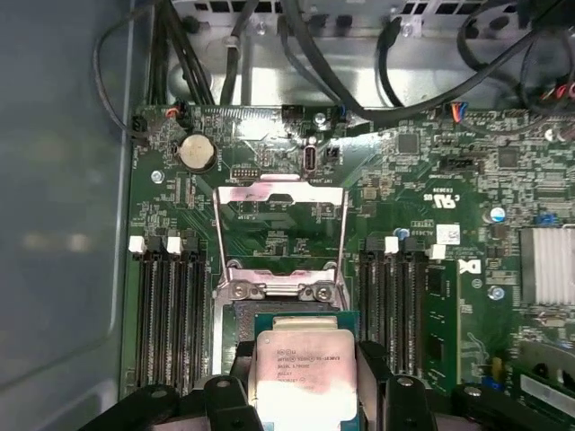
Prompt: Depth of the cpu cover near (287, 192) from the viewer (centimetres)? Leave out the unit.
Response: 20.2

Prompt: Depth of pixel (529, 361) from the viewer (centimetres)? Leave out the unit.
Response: 16.7

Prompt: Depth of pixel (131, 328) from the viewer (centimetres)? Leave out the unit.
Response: 20.0

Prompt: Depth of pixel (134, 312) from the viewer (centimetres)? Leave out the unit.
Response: 20.0

